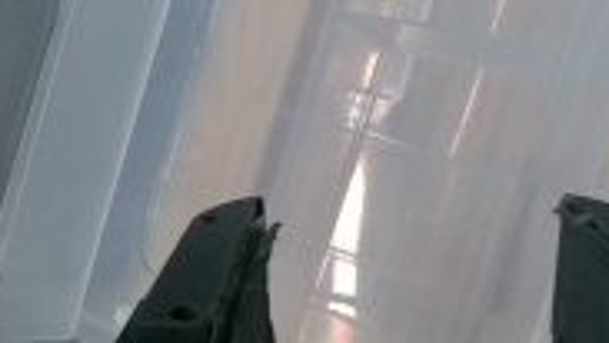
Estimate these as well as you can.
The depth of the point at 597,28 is 289 millimeters.
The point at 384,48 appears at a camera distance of 347 millimeters.
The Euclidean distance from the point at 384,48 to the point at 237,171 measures 103 millimeters.
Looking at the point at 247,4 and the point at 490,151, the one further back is the point at 247,4.
